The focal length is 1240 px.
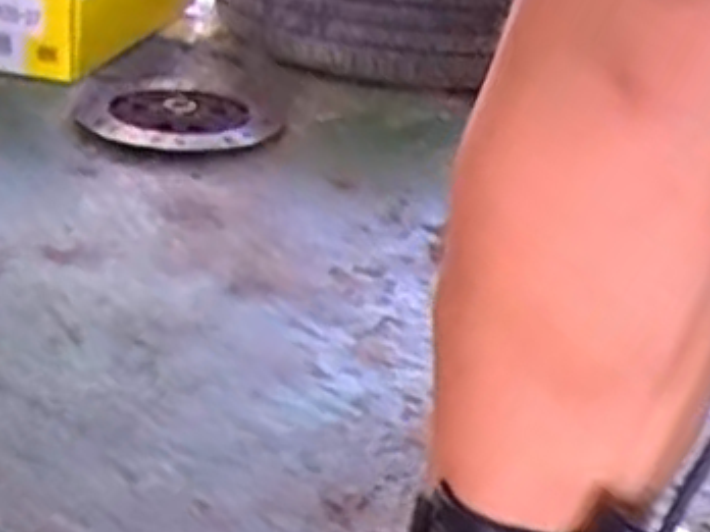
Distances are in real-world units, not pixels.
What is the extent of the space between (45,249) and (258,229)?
19.5cm

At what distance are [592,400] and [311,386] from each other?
0.512 m

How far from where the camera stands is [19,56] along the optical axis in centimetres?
141.6

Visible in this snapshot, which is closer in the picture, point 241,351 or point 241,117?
point 241,351

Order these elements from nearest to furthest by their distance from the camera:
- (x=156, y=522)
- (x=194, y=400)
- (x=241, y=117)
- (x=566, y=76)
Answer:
(x=566, y=76) < (x=156, y=522) < (x=194, y=400) < (x=241, y=117)

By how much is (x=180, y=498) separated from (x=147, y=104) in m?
0.707

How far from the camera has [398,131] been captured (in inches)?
56.52

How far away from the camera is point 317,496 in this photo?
2.557 ft

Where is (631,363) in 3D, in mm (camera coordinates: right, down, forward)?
(83, 30, 380)

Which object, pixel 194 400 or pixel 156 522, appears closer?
pixel 156 522

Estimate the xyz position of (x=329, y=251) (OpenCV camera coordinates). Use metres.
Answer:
(-0.023, -0.013, 1.106)

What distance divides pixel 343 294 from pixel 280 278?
5.8 centimetres

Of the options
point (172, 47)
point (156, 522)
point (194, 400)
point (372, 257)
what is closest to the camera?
point (156, 522)

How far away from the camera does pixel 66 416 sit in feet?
2.640

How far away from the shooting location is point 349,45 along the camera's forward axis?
4.948 ft

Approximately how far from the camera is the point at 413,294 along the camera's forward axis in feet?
3.413

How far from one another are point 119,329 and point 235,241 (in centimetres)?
19.4

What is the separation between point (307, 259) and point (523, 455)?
2.304 ft

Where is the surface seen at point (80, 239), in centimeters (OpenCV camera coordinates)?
(-23.7, -2.3, 105.8)

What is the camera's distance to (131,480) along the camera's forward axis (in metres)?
0.756

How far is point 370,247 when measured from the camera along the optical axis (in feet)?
3.682

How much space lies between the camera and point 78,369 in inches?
33.96

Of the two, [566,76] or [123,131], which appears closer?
[566,76]
